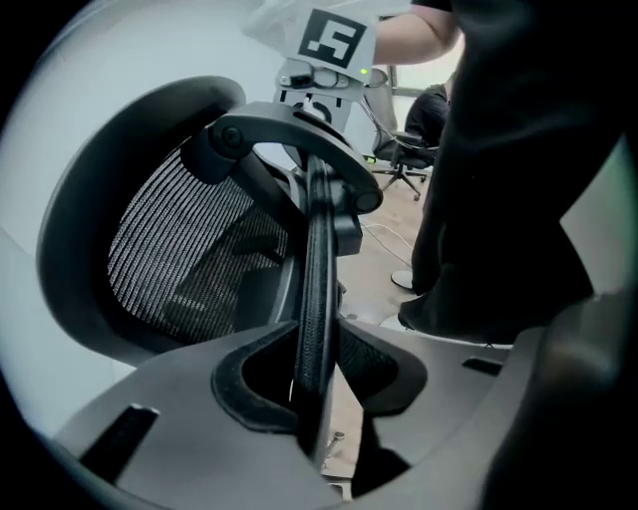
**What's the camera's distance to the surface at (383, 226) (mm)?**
It's about 1325 mm away.

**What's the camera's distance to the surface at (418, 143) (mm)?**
It's about 912 mm away.

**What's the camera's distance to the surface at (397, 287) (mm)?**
It's about 1030 mm away.

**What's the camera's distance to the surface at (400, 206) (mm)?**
It's about 1405 mm away.

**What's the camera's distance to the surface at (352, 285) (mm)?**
It's about 1112 mm away.

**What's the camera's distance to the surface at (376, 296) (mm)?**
It's about 1031 mm away.

